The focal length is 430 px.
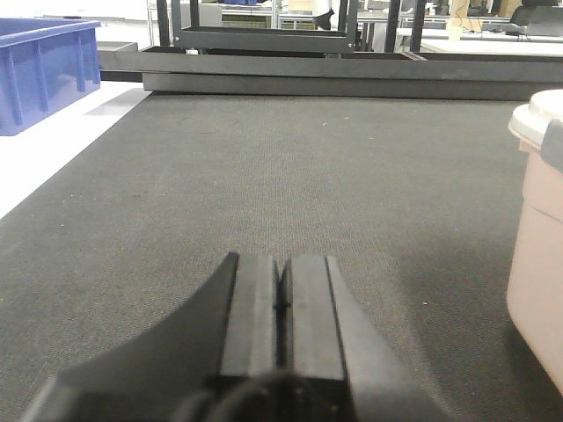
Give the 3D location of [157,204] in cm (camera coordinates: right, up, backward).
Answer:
(-12.5, -1.4, -47.8)

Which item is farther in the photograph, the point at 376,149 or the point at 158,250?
the point at 376,149

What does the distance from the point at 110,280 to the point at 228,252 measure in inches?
3.86

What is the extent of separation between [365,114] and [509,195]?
1.264 ft

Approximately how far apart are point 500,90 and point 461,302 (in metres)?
0.804

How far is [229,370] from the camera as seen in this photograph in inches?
2.70

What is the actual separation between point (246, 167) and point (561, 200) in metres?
0.398

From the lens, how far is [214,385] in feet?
0.211

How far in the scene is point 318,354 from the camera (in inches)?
3.07

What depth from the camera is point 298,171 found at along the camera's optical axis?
0.571 meters

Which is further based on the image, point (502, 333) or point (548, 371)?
point (502, 333)

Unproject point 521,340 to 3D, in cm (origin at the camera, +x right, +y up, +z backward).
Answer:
(16.9, -10.0, -29.5)

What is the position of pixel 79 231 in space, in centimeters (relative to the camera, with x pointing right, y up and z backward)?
(-18.4, -3.8, -42.0)

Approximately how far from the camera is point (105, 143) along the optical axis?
2.213 feet

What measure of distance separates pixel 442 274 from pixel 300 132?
0.422 meters

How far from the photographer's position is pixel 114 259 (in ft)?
1.230

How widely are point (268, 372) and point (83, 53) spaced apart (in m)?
0.986

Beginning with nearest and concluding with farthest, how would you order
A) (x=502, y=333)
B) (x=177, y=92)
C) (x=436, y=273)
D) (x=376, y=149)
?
(x=502, y=333) < (x=436, y=273) < (x=376, y=149) < (x=177, y=92)

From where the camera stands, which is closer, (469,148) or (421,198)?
(421,198)

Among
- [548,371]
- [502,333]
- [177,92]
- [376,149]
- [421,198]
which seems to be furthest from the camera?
[177,92]

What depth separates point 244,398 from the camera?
0.064 m

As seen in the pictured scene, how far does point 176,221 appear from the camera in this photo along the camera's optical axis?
43.9 centimetres

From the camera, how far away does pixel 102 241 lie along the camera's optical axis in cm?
40.4
